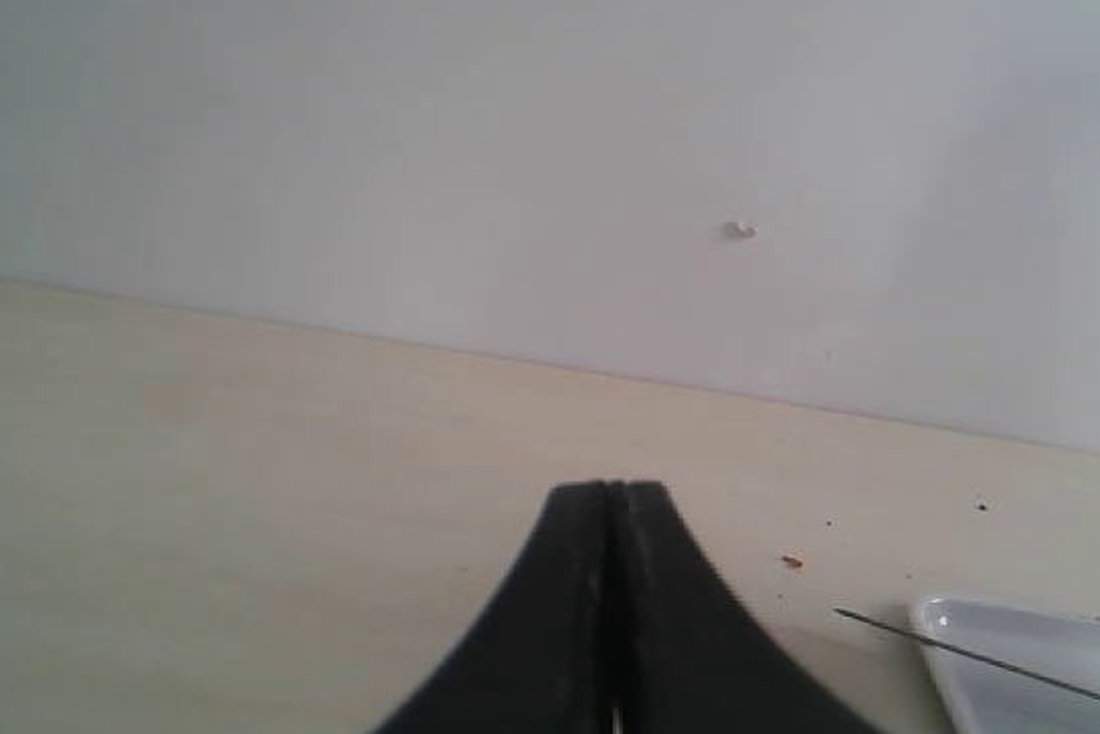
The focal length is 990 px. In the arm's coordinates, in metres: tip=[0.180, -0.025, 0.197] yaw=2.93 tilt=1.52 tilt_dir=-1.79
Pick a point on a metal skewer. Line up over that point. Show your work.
Metal skewer: at (917, 637)
Going straight down, the gripper lands: below the picture
Error right in the picture ≈ 0.215 m
Error up in the picture ≈ 0.289 m
Picture right, in the arm's axes = (cos(yaw), sin(yaw)) = (cos(2.93), sin(2.93)) = (-0.978, 0.210)
Picture up, in the arm's axes = (-sin(yaw), cos(yaw)) = (-0.210, -0.978)
Move = error right × picture right + error up × picture up = 0.215 × (-0.978, 0.210) + 0.289 × (-0.210, -0.978) = (-0.271, -0.237) m
New position = tip + move = (0.180, -0.025) + (-0.271, -0.237) = (-0.091, -0.262) m
Length of the move = √((-0.271)² + (-0.237)²) = 0.360 m
Already lined up (within 0.02 m)? 0.360 ≥ 0.02, so no
